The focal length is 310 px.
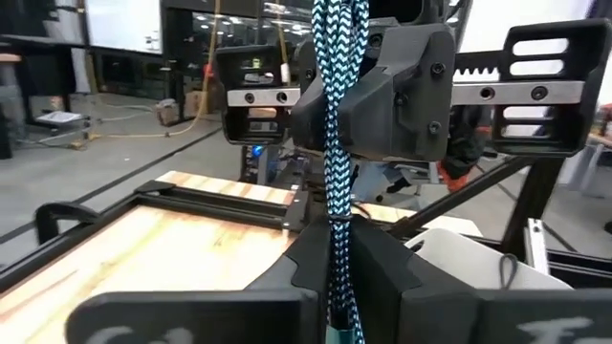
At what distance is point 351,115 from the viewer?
0.087m

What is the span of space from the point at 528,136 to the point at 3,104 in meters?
4.027

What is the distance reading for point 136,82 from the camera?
4.790 meters

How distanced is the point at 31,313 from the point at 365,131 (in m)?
0.469

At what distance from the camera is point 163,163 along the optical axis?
2961mm

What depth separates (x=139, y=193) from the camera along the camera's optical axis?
0.633 meters

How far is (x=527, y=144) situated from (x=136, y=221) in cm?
60.6

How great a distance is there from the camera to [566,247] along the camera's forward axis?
2.338 m

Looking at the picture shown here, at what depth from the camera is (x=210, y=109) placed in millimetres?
4577

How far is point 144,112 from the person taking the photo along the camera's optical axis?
4.731 meters

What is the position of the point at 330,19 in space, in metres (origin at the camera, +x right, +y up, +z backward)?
(0.006, 0.043, -0.085)

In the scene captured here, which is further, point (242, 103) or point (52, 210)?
point (52, 210)

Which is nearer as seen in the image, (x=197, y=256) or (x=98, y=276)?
(x=98, y=276)

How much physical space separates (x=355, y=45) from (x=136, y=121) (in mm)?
4833

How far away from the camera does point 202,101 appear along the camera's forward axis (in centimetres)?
436.9

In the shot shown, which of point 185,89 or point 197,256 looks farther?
point 185,89

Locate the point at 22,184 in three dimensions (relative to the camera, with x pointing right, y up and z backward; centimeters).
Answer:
(-212.0, -7.3, -226.5)
